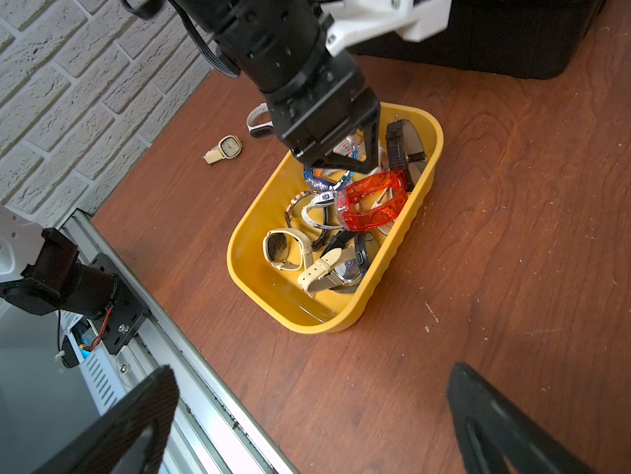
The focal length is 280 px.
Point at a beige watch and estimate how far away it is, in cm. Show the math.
Location: (227, 150)
Opposite edges: (211, 163), (238, 139)
Apparent span = sqrt((238 - 211)**2 + (163 - 139)**2) = 36 px
Physical span ~ 6.5 cm
Depth = focal length * physical span / apparent span = 280 * 6.5 / 36 = 50.6 cm
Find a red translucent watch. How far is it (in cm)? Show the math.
Location: (358, 220)
Opposite edges: (337, 213), (405, 190)
Apparent span = sqrt((405 - 337)**2 + (213 - 190)**2) = 72 px
Physical span ~ 7.3 cm
Depth = focal length * physical span / apparent span = 280 * 7.3 / 72 = 28.4 cm
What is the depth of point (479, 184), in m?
0.298
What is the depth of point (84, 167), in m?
0.610
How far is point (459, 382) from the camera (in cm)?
9.2
